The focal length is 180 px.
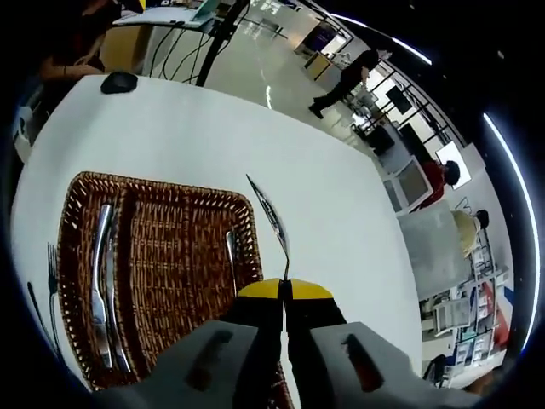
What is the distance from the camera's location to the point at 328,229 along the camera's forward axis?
38.4 centimetres

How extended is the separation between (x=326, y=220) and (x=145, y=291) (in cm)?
36.9

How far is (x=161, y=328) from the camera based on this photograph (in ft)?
0.433

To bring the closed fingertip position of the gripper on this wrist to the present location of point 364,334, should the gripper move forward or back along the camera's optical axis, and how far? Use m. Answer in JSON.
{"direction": "back", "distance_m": 0.079}

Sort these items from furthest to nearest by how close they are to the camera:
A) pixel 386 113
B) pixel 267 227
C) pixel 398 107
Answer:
pixel 386 113 > pixel 398 107 > pixel 267 227

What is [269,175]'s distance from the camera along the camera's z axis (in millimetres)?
360

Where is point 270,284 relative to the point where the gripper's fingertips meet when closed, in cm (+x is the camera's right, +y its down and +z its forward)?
(-1.9, -0.3, -2.6)

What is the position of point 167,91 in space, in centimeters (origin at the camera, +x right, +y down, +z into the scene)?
(-26.6, -24.8, 29.7)

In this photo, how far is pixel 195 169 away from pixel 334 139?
534 millimetres

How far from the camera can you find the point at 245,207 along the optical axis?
0.760 ft

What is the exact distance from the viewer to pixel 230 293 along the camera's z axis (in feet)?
0.670

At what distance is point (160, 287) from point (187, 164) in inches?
7.69

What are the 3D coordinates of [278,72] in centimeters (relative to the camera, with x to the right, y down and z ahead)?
(-9.4, -267.0, 314.0)

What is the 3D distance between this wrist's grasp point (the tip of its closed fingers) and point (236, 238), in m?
0.139

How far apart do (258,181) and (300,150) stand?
7.29 inches

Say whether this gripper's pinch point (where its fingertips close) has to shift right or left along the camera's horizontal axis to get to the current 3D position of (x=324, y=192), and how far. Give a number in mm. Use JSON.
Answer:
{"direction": "right", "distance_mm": 92}

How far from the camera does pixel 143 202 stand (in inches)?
7.43

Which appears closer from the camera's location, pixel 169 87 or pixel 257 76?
pixel 169 87

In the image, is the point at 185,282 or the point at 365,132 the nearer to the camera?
the point at 185,282

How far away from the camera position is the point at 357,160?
0.674 m

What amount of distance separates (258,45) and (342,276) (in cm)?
557.5

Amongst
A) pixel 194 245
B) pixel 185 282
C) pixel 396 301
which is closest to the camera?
pixel 185 282

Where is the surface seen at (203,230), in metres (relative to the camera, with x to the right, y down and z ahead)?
(-0.107, 0.043, 0.226)

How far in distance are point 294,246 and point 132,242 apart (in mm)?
259

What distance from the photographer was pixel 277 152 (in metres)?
0.406

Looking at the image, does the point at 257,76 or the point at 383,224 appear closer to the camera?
the point at 383,224

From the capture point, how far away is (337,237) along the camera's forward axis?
0.391 meters
